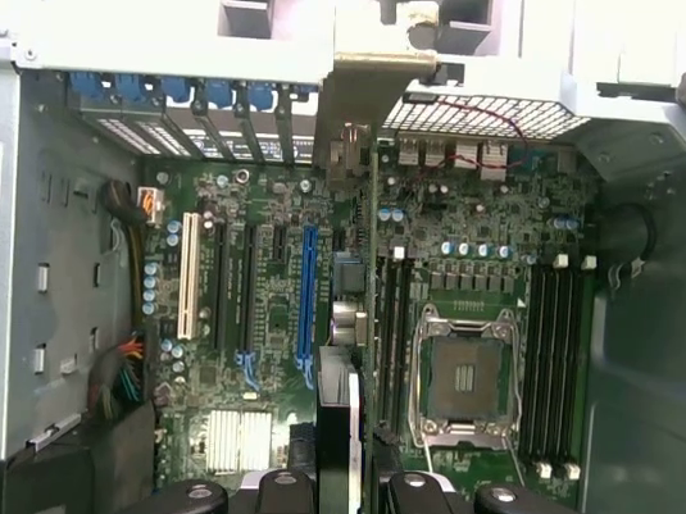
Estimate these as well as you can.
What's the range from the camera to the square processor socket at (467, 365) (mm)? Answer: around 361 millimeters
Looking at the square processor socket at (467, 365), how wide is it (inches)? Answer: around 1.9 inches
